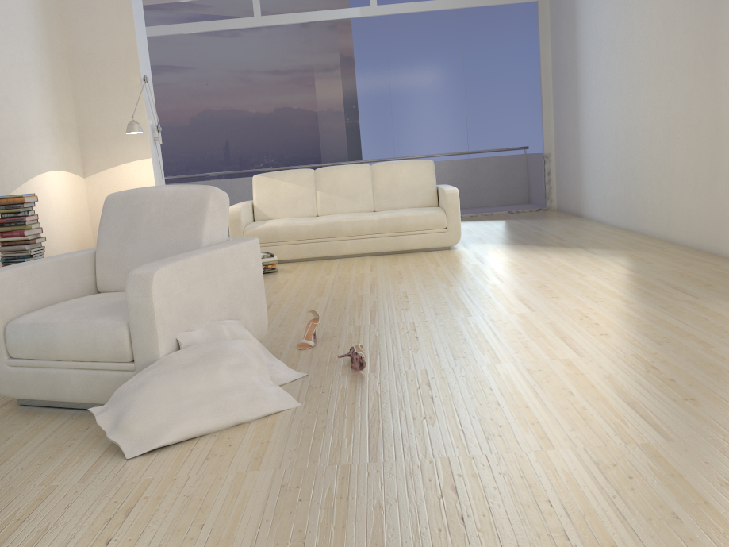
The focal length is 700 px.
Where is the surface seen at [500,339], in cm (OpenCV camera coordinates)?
(65, 32, 338)

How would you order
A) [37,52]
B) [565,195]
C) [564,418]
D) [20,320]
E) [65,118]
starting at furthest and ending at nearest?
1. [565,195]
2. [65,118]
3. [37,52]
4. [20,320]
5. [564,418]

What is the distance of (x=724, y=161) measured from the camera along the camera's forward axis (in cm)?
494

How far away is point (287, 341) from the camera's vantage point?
12.0ft

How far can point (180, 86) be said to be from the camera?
13822mm

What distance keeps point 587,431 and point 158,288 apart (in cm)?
158

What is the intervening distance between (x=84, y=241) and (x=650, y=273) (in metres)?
5.21

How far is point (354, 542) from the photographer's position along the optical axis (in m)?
1.69

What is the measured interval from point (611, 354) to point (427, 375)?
795 mm

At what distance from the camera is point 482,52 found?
934cm

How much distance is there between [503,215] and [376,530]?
318 inches

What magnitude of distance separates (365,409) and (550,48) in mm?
7927

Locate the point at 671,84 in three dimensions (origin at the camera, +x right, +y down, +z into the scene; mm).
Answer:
(2474, -1522, 5701)

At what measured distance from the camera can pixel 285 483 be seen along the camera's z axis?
80.1 inches

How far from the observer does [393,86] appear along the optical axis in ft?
30.9

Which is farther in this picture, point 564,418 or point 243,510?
point 564,418

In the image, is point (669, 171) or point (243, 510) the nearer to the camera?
point (243, 510)

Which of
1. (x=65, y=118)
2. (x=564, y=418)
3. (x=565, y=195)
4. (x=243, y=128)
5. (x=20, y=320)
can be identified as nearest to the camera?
(x=564, y=418)

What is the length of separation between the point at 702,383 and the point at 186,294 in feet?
6.45

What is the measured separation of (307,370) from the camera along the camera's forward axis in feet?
10.3

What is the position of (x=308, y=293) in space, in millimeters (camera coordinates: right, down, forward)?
(-399, 141, 4982)

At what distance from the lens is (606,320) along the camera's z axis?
3.57m

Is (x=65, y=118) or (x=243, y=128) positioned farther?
(x=243, y=128)
